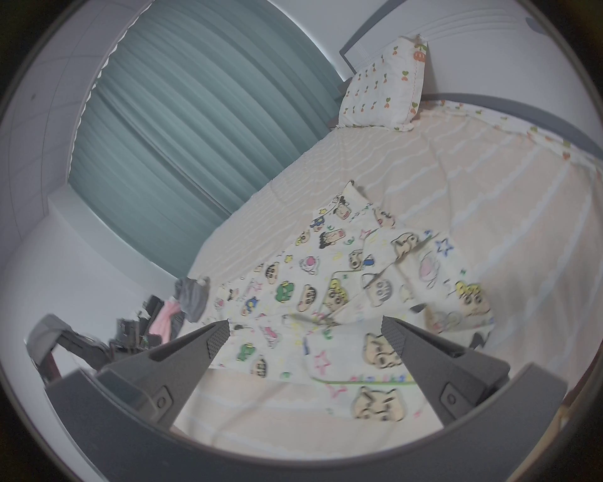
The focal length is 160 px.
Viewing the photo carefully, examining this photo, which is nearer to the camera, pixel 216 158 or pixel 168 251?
pixel 216 158

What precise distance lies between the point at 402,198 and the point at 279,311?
1.072 feet

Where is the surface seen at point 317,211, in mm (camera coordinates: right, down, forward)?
(47, -83, 442)

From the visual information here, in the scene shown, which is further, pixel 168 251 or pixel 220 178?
pixel 168 251

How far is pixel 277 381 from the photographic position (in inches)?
8.26

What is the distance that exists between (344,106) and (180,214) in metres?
1.910

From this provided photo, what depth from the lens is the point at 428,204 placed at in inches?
9.16

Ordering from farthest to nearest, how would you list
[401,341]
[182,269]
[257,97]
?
1. [182,269]
2. [257,97]
3. [401,341]

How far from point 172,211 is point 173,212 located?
0.018 meters

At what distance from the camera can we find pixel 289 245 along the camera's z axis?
16.53 inches

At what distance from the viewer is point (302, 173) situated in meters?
0.785

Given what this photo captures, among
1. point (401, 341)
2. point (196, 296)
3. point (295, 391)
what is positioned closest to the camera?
point (401, 341)

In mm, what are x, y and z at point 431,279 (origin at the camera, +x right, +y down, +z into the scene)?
(170, 50, 174)

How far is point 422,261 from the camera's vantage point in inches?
7.71

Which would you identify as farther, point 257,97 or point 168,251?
point 168,251

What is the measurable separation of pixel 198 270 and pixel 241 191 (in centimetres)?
89.3

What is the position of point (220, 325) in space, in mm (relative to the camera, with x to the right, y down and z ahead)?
(-46, 48, 81)

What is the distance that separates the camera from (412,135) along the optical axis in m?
0.387

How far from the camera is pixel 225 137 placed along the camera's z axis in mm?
1229

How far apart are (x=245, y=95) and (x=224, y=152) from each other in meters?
0.535

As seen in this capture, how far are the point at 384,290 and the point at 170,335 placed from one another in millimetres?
908

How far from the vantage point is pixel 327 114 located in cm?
126.1

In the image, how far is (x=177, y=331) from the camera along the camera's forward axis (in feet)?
1.980
